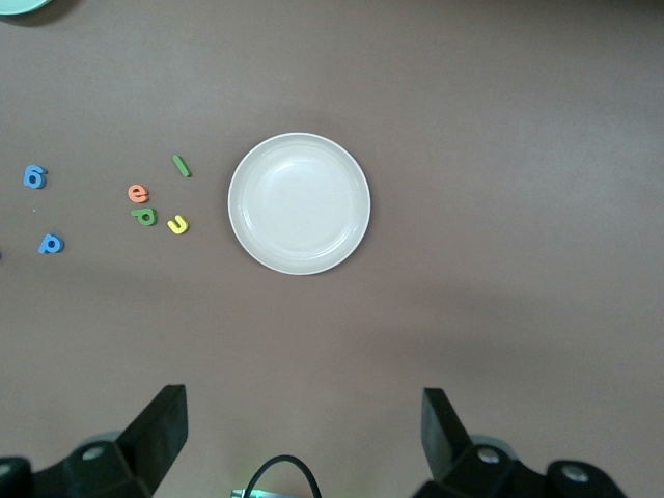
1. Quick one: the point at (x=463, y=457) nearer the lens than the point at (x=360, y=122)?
Yep.
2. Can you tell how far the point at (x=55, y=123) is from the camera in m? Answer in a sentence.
The point at (x=55, y=123) appears at a camera distance of 0.562 m.
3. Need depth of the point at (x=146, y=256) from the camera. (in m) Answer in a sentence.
From the look of it, the point at (x=146, y=256) is 0.600 m from the camera.
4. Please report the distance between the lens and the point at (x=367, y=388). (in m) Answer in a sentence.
The point at (x=367, y=388) has a depth from the camera of 0.640 m.
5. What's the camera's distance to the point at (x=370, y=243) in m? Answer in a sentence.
The range from the camera to the point at (x=370, y=243) is 0.595 m.
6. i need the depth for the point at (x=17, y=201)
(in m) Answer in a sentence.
Looking through the camera, the point at (x=17, y=201) is about 0.583 m away.
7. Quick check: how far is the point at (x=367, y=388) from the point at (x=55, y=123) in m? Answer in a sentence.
The actual distance between the point at (x=367, y=388) and the point at (x=55, y=123) is close to 0.605 m.
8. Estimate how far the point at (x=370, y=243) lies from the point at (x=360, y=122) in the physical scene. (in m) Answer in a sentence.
The point at (x=360, y=122) and the point at (x=370, y=243) are 0.172 m apart.
